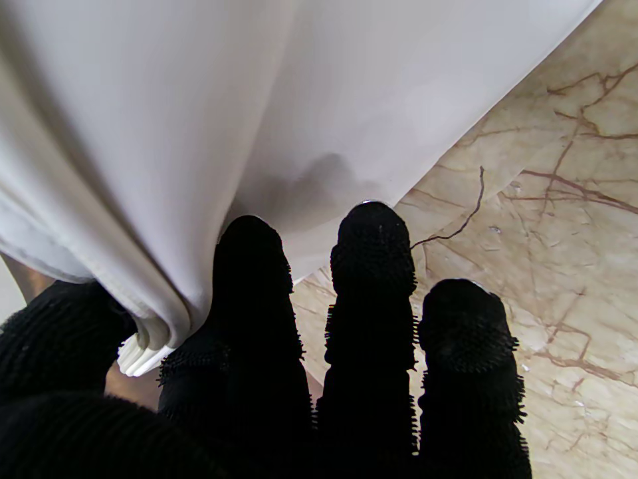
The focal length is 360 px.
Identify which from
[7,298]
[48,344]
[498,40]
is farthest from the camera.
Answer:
[7,298]

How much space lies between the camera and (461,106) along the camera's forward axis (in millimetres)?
142

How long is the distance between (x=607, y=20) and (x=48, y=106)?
0.454 feet

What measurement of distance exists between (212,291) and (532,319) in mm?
152

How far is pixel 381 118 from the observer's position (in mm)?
133

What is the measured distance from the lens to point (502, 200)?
0.155 meters

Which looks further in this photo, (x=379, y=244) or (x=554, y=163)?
(x=554, y=163)

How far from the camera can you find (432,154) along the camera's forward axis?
0.159m

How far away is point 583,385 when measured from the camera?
0.178 metres

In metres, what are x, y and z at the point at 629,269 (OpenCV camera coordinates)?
(0.108, 0.011, 0.137)

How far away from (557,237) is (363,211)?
86 millimetres

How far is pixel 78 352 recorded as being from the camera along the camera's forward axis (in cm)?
7.2

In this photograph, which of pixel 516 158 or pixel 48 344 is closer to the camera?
pixel 48 344

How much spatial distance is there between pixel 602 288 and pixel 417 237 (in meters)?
0.077

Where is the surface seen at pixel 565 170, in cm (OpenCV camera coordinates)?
(8.4, -2.3, 13.4)

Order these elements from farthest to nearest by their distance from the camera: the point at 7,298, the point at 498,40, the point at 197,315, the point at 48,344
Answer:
the point at 7,298 → the point at 498,40 → the point at 197,315 → the point at 48,344

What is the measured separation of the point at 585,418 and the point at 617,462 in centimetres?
2.8

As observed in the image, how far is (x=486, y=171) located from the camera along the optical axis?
0.503 ft

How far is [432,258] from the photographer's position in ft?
0.655

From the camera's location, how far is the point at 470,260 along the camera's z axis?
18.3 cm

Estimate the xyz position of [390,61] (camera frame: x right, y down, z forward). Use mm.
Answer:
(22, -55, 118)

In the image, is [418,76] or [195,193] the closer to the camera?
[195,193]

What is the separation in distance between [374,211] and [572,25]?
0.075 metres
